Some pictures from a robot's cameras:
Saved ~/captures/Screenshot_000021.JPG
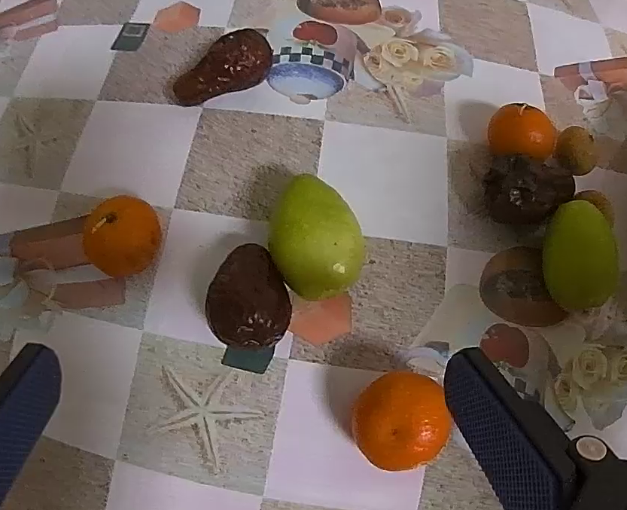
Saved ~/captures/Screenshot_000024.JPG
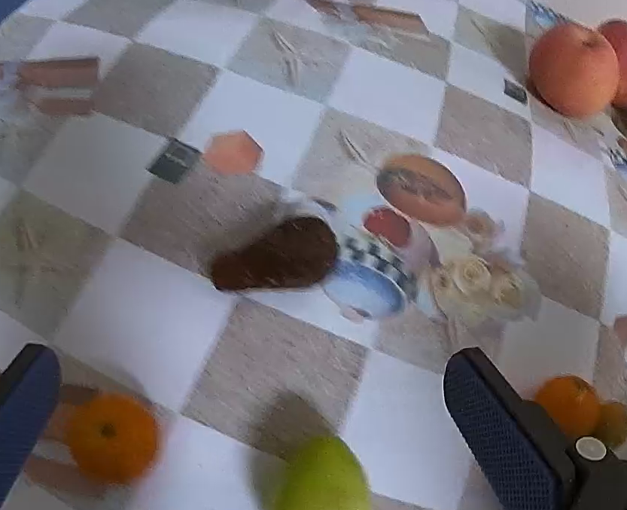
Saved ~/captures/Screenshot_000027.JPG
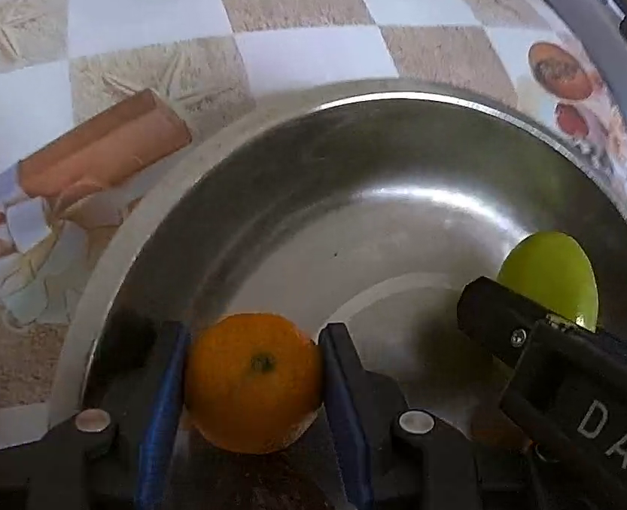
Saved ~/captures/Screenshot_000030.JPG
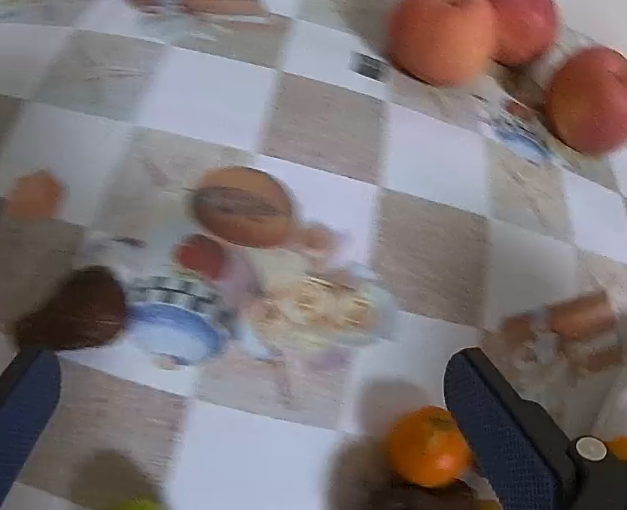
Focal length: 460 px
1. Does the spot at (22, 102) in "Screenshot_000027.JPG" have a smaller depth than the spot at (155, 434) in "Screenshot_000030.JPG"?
Yep
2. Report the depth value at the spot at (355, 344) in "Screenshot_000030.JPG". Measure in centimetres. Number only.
20.9
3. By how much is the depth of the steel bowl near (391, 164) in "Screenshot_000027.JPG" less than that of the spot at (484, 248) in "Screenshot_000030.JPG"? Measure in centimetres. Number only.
7.7
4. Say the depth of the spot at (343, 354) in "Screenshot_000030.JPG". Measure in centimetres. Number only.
20.7
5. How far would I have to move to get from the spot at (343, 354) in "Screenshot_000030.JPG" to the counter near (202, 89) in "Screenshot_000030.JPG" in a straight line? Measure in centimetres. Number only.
15.6
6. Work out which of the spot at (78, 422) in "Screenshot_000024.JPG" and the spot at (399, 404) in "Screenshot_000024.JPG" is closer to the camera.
spot at (78, 422) in "Screenshot_000024.JPG"
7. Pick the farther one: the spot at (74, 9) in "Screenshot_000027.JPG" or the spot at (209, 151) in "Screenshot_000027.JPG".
spot at (74, 9) in "Screenshot_000027.JPG"
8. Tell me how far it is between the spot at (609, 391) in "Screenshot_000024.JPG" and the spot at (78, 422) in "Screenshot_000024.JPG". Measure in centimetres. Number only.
26.7
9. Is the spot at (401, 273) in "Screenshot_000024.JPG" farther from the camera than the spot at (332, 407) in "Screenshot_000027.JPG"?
Yep
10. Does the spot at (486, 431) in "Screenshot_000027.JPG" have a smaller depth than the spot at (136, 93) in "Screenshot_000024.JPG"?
Yep
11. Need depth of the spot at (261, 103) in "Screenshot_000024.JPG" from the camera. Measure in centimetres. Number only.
25.3
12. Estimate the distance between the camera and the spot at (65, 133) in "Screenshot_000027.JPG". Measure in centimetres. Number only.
13.9
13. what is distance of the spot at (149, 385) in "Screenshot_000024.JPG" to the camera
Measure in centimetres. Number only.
18.4
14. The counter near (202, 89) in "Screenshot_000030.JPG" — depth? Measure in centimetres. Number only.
23.6
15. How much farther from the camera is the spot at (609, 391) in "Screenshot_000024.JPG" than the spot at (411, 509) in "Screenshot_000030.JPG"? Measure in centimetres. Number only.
6.1
